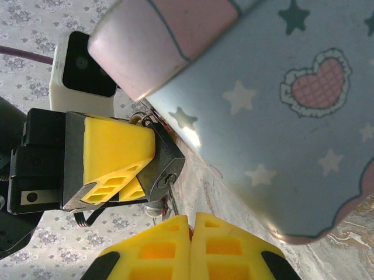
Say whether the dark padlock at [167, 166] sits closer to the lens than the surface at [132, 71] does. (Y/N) N.
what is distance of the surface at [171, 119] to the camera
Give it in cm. 6.6cm or so.
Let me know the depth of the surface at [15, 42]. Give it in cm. The depth is 56.4cm.
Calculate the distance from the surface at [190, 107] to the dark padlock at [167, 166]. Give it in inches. Straight line: 2.0in.
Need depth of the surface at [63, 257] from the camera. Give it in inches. I'd estimate 25.8in.
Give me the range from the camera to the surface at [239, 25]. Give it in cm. Close to 5.1cm.
